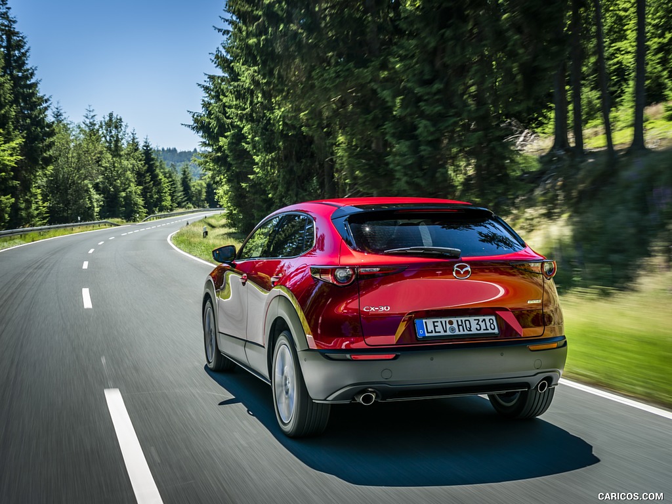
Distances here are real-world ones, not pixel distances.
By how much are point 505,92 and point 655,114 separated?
51.3 feet

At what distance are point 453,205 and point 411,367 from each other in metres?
1.41

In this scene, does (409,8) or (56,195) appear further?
(56,195)

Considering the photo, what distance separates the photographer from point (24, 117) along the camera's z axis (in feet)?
184

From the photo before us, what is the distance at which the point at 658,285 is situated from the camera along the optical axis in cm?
1072

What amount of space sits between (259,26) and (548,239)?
9.52m

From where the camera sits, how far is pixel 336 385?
13.4 ft

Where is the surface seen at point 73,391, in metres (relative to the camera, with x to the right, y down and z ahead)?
(-2.34, 1.25, 5.93)

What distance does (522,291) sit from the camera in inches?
172

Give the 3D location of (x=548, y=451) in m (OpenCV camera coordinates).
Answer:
(1.35, 1.27, 4.22)

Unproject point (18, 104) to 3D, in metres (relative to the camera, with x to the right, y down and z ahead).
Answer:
(-26.83, -12.43, 56.00)

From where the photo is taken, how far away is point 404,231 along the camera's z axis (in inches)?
177

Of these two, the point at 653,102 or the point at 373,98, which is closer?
the point at 373,98

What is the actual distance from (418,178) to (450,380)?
35.4ft

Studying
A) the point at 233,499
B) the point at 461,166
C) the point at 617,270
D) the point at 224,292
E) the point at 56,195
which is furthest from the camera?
the point at 56,195

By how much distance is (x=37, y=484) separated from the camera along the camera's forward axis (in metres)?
3.71

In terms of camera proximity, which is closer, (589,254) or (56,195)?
(589,254)

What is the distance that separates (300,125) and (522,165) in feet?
30.3

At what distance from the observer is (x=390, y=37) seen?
55.1 ft

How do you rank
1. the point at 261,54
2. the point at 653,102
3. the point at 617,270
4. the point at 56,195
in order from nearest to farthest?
the point at 617,270 < the point at 261,54 < the point at 653,102 < the point at 56,195

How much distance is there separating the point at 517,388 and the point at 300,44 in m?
14.3

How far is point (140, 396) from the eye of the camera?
5.75 m

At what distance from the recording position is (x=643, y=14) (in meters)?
18.3
